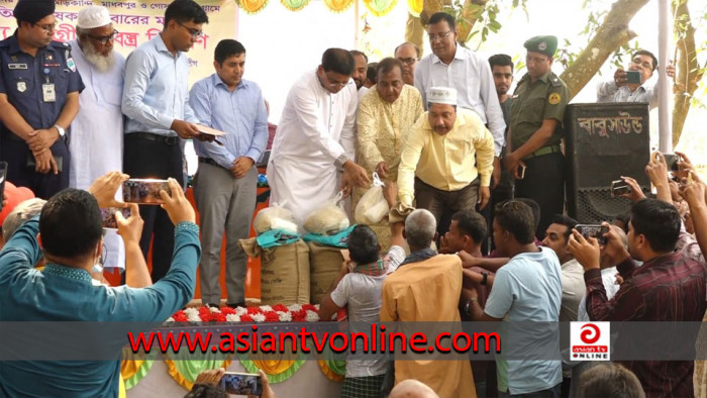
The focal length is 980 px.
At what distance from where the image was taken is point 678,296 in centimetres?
449

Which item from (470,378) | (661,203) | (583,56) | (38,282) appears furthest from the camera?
(583,56)

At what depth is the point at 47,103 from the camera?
588 centimetres

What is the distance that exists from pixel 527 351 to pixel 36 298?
9.66ft

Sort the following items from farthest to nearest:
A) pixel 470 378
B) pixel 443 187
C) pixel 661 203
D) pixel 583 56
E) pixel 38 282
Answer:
1. pixel 583 56
2. pixel 443 187
3. pixel 470 378
4. pixel 661 203
5. pixel 38 282

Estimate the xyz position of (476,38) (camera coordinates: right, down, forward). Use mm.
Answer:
(1332, -1738, 10594)

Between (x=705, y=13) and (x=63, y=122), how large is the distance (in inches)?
292

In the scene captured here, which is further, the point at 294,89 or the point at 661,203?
the point at 294,89

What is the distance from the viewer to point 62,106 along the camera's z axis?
5.94 m

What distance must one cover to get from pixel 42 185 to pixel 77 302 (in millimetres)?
3076

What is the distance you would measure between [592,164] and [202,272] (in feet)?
9.22

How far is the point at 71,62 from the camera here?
597 centimetres

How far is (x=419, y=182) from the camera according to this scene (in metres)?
6.67

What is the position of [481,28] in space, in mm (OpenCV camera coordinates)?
(1297, -1727, 9906)

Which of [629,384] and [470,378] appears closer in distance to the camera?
[629,384]

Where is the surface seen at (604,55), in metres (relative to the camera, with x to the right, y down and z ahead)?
(2.36, -1.35, 9.19)

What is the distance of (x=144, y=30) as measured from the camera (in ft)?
32.9

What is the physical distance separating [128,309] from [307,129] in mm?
3731

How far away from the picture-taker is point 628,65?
335 inches

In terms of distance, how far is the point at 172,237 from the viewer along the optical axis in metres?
6.35

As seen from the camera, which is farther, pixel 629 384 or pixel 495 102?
pixel 495 102

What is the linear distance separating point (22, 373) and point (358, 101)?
426 cm

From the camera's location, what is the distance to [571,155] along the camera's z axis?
271 inches
